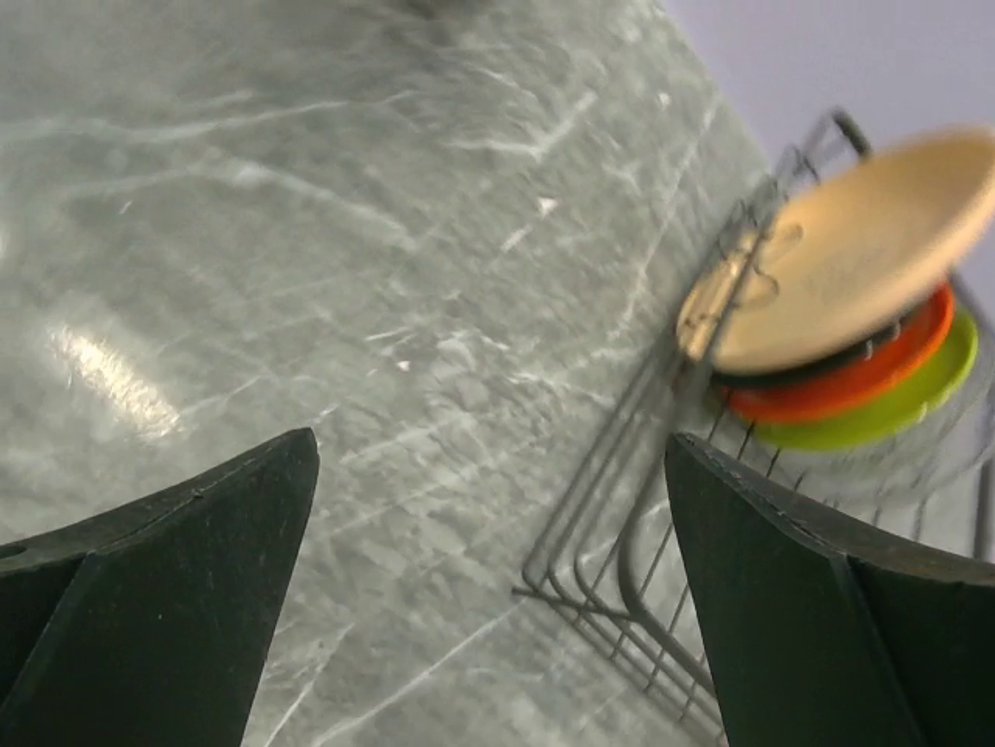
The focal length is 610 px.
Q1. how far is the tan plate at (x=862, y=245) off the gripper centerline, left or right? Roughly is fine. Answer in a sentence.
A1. The TCP must translate sideways to align with the tan plate at (x=862, y=245), by 21 centimetres right.

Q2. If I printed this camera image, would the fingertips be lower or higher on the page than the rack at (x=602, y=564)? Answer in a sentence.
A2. In the camera image, the fingertips appear higher than the rack at (x=602, y=564).

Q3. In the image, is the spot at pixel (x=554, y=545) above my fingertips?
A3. No.

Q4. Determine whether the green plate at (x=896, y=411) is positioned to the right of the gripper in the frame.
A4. Yes.

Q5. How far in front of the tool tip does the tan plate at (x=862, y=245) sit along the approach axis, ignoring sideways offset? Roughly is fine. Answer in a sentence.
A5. Only counting the approach direction, the tan plate at (x=862, y=245) is forward of the fingertip plane by 20 centimetres.

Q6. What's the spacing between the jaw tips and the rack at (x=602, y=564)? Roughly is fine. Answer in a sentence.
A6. From the fingertips, the distance to the rack at (x=602, y=564) comes to 24 centimetres.

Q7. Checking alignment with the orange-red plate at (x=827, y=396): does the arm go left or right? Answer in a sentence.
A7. From the hand's current position, the orange-red plate at (x=827, y=396) is to the right.

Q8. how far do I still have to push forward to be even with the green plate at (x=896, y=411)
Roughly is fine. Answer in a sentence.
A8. Projected onto the approach axis, the distance from the fingertips to the green plate at (x=896, y=411) comes to 13 centimetres.

